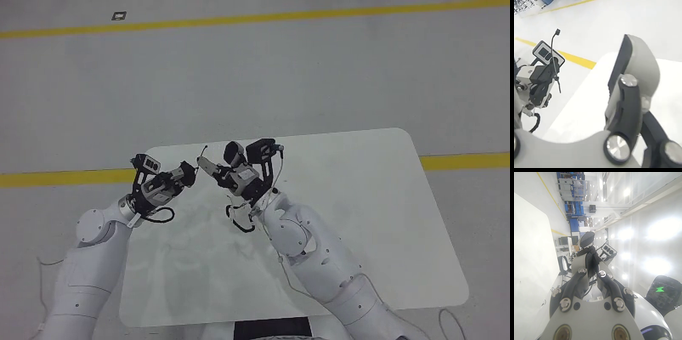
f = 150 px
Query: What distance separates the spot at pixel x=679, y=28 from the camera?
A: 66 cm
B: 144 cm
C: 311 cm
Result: B
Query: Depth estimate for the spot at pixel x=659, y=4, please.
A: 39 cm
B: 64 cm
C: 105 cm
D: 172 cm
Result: D
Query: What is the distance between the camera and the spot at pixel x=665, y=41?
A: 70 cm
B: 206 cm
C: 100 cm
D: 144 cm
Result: D
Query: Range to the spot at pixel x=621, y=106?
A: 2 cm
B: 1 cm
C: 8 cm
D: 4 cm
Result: C
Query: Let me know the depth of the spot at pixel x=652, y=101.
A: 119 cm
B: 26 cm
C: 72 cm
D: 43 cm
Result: D
